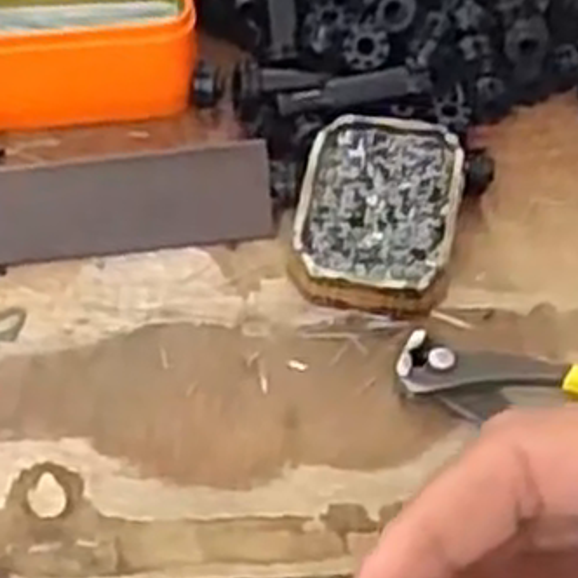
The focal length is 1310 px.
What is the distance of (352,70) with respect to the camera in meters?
0.560

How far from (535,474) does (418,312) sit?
278 millimetres

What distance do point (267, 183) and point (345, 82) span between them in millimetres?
59

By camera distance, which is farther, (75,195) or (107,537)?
(75,195)

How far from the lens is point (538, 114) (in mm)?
574

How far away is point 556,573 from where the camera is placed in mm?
279

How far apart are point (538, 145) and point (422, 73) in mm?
58

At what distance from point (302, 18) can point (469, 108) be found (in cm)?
8.2

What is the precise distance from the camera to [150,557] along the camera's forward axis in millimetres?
439

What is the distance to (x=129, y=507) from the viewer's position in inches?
17.73

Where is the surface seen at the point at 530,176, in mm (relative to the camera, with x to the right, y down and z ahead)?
(99, -46, 554)

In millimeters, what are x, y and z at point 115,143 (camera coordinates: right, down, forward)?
(-75, -62, 566)

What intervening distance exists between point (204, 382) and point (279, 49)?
0.533ft

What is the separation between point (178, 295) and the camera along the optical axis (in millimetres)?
513

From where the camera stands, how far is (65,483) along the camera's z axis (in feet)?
1.496

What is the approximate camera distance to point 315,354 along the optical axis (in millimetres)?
497

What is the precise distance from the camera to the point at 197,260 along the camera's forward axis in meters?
0.525

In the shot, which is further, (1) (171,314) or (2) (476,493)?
(1) (171,314)

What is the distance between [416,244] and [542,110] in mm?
101

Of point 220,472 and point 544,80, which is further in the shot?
point 544,80

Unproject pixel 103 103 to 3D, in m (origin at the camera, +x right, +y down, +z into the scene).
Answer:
(-0.079, -0.079, 0.563)

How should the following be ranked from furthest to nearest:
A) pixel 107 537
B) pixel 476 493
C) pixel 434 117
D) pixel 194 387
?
1. pixel 434 117
2. pixel 194 387
3. pixel 107 537
4. pixel 476 493

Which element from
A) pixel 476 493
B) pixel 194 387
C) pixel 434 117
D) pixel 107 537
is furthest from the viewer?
pixel 434 117
